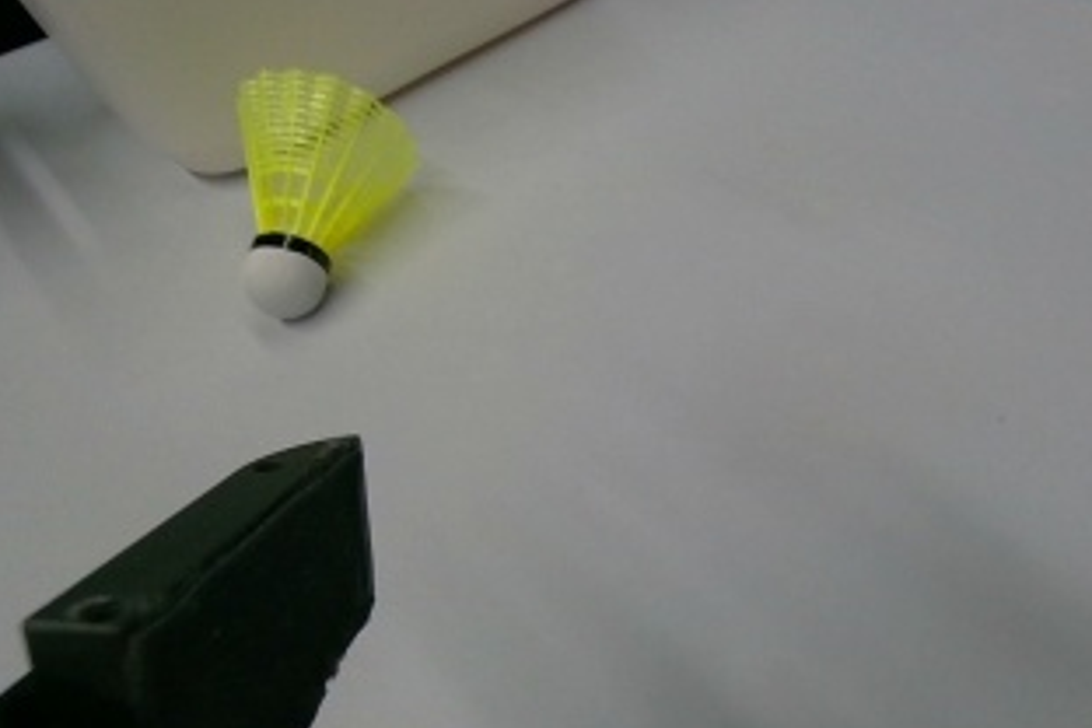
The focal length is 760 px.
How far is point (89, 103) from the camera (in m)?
0.418
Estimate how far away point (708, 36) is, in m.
0.367
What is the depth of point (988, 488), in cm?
18.8
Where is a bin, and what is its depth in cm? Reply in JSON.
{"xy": [278, 36], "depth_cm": 31.4}
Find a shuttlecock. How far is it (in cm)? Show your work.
Location: (309, 180)
Edge pixels: (327, 73), (332, 283)
Span in pixels = √((332 − 327)² + (283 − 73)²) = 210 px
Physical span ≈ 7.4 cm
Distance from the camera = focal length × physical span ÷ span in pixels = 760 × 7.4 ÷ 210 = 26.8 cm
